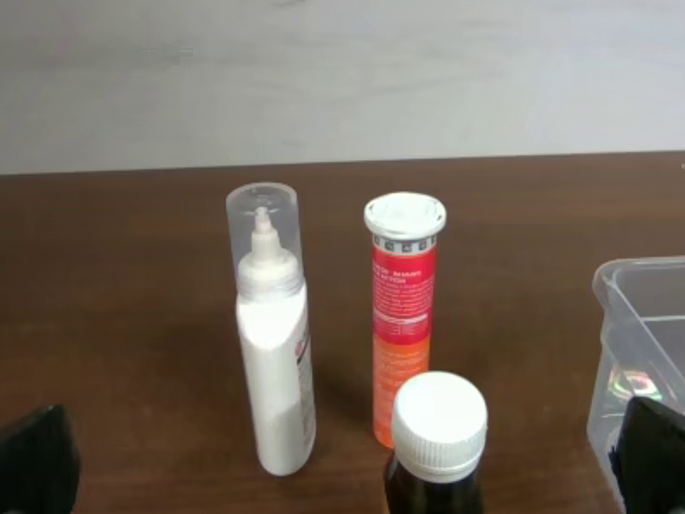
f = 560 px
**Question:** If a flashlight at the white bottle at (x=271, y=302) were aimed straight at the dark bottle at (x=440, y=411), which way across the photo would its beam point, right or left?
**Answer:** right

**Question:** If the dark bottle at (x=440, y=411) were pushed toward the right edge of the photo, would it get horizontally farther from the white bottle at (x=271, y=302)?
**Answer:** yes

